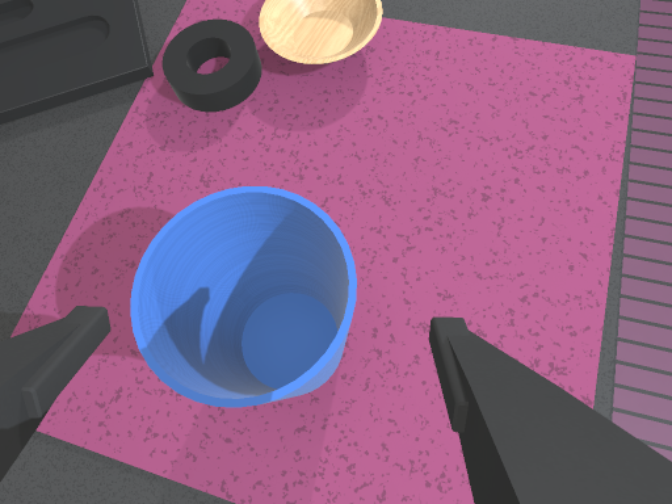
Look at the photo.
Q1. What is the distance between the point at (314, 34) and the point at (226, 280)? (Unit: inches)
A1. 8.1

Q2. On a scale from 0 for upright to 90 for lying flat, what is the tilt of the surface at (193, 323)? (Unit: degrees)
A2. 8

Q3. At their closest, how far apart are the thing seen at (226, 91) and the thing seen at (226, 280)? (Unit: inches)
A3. 5.4

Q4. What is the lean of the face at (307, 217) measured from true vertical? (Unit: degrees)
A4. 8

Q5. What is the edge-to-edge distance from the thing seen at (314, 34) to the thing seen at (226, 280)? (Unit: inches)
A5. 5.7

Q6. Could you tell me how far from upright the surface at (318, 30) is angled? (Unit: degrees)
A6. 90

